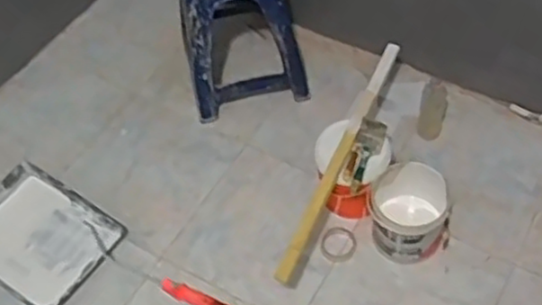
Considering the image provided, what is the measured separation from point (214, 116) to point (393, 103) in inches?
19.97

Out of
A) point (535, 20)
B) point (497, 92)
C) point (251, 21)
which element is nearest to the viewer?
point (535, 20)

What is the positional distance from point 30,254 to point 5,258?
0.06m

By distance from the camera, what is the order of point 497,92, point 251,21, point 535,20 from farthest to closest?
point 251,21 → point 497,92 → point 535,20

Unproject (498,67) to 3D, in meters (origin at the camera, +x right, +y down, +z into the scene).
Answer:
(0.620, -0.233, 1.863)

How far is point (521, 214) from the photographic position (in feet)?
5.82

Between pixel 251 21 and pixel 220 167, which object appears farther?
pixel 251 21

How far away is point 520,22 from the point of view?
1.76 metres

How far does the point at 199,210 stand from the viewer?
185.5cm

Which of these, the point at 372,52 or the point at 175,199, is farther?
the point at 372,52

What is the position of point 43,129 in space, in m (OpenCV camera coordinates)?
(-0.635, -0.067, 2.046)

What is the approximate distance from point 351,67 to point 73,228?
87.7 centimetres

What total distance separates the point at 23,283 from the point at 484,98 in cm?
127.2

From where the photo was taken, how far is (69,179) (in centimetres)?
194.6

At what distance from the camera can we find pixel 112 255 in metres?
1.74

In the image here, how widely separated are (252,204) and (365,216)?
0.32 m

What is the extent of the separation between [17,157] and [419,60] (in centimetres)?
115.0

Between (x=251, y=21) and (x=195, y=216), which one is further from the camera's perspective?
(x=251, y=21)

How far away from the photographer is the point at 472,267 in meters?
1.68

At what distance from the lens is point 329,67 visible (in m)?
2.05

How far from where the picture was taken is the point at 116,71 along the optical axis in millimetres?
2061

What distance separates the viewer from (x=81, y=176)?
5.987 ft

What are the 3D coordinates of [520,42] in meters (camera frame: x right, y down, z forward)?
(0.657, -0.289, 1.788)
